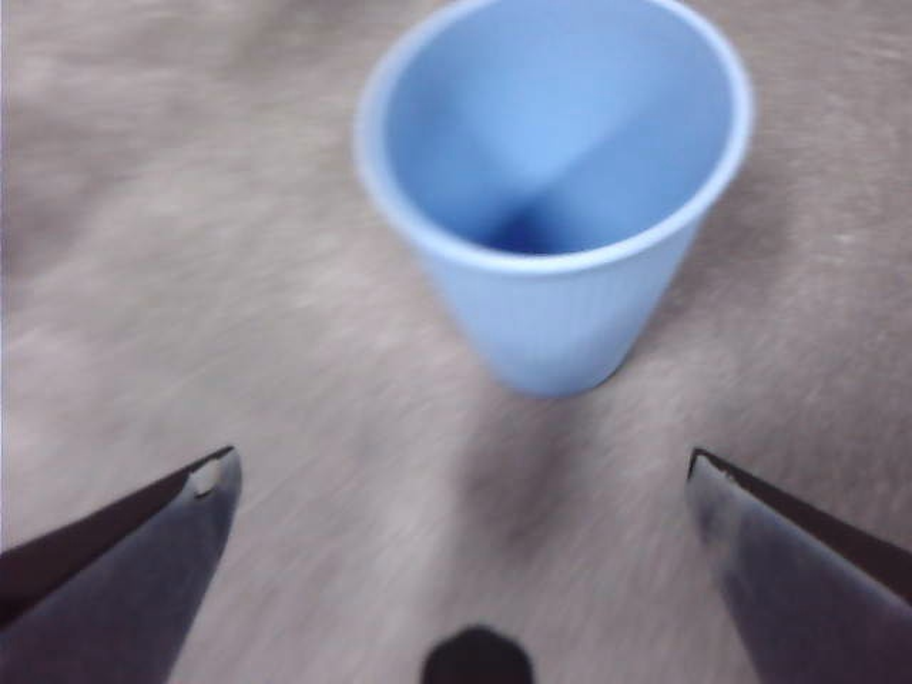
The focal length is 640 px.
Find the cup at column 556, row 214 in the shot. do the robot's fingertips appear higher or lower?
lower
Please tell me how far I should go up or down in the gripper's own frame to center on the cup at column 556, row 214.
up by 34 millimeters
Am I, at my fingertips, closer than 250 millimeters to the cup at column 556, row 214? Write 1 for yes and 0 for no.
1
